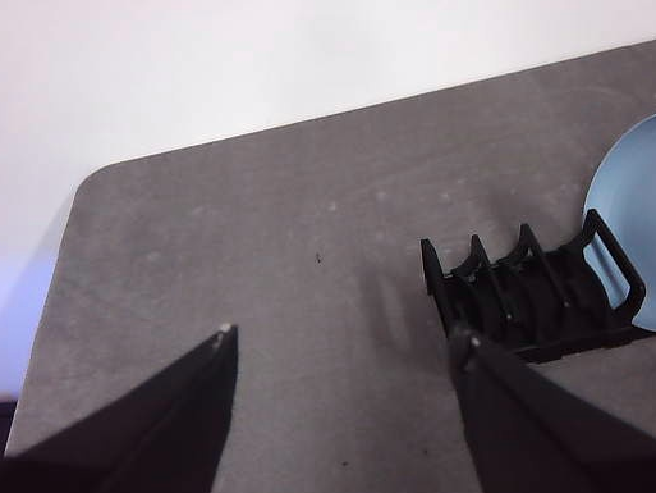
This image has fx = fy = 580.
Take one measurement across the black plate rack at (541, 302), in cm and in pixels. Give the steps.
Actual span ≈ 17.7 cm
Edge pixels: (438, 308), (637, 272)
Apparent span = √((637 - 438)² + (308 - 272)²) = 202 px
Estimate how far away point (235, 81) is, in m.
0.834
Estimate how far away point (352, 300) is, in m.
0.645
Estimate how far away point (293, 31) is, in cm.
79.5
